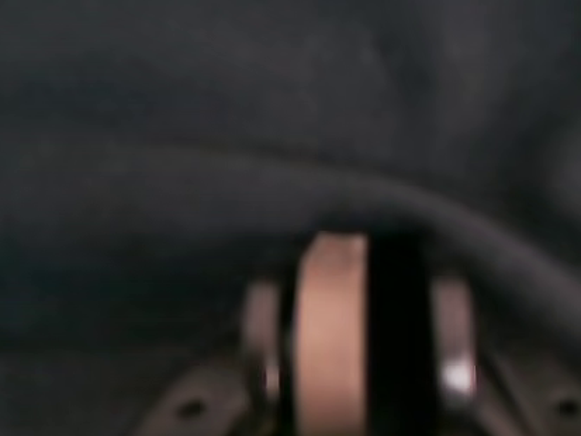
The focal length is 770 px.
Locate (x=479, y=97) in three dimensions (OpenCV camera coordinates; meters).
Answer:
(0.033, -0.021, 0.137)

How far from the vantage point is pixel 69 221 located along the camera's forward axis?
0.469 ft

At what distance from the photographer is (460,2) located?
0.455ft

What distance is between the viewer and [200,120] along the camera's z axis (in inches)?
5.64

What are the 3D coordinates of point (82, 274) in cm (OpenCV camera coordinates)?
(-3.6, 1.1, 14.2)

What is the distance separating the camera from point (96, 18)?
0.475ft

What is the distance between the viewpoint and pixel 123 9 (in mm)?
145

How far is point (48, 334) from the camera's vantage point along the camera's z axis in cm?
14.1

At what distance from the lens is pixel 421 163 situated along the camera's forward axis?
0.14 meters

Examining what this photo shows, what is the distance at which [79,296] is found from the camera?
14.2 cm

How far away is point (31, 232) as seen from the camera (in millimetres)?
143

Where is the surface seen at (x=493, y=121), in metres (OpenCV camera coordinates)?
(0.036, -0.017, 0.136)
